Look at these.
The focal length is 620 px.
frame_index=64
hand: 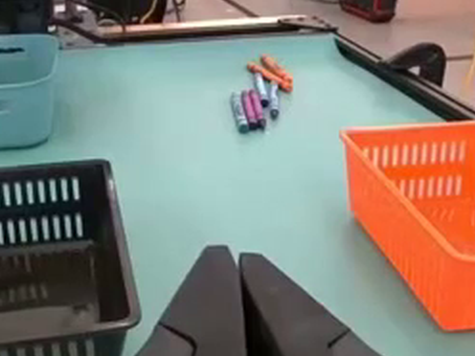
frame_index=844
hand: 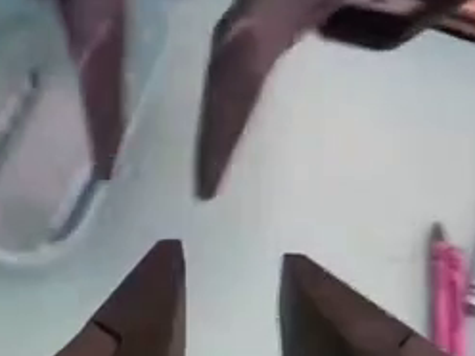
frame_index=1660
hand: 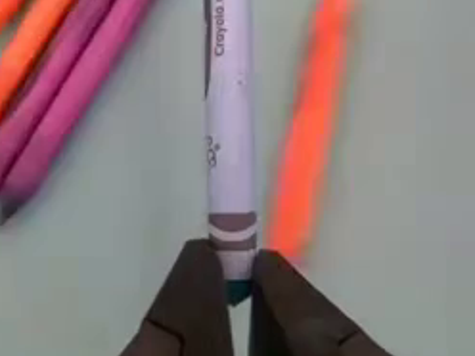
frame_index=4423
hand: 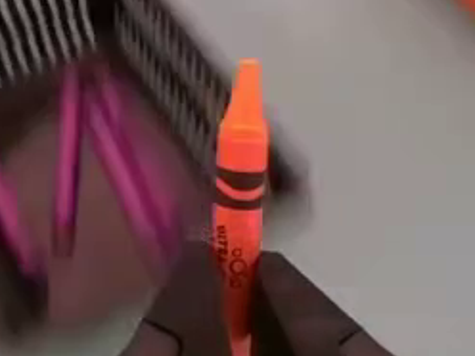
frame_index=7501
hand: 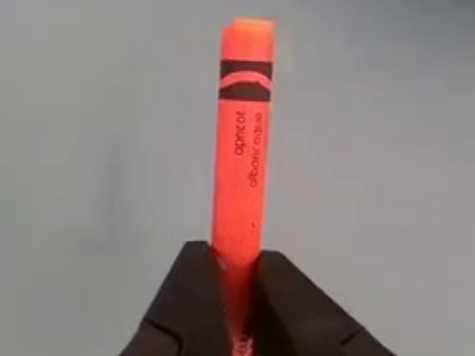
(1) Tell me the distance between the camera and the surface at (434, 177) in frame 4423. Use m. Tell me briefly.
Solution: Its depth is about 0.271 metres.
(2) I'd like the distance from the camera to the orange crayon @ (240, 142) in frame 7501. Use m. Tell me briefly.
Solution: Close to 0.096 metres.
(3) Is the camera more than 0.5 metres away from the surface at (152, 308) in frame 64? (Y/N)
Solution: N
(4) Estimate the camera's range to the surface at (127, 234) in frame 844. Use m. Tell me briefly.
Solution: 0.309 metres from the camera.
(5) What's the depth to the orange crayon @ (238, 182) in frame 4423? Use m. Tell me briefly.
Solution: The orange crayon @ (238, 182) in frame 4423 sits about 0.095 metres away.
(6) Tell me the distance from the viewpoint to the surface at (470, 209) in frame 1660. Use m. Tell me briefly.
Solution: That's 0.167 metres.
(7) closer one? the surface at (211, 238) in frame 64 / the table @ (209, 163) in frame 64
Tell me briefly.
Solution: The surface at (211, 238) in frame 64 is the nearer one.
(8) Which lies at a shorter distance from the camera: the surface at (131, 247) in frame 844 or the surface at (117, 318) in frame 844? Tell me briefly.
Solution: It's the surface at (117, 318) in frame 844.
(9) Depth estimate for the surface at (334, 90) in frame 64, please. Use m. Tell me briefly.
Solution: It's roughly 0.647 metres from the lens.
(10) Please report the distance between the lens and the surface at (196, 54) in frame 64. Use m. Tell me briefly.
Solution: About 0.736 metres from the camera.
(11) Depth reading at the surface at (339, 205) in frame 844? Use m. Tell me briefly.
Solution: It's about 0.339 metres away.
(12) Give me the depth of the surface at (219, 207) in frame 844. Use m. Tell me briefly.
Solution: 0.325 metres, roughly.
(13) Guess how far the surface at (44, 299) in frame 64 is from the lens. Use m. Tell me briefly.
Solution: Around 0.332 metres.
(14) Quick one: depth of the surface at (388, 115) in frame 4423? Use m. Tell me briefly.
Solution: About 0.288 metres.
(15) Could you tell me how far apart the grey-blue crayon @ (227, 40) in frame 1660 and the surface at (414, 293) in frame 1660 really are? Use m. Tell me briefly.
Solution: 0.090 metres or so.
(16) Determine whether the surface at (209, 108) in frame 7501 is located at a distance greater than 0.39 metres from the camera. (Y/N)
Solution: N
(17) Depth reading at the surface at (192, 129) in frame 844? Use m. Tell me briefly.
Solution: The depth is 0.341 metres.
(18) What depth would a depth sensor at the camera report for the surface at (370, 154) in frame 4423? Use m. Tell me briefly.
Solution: Roughly 0.276 metres.
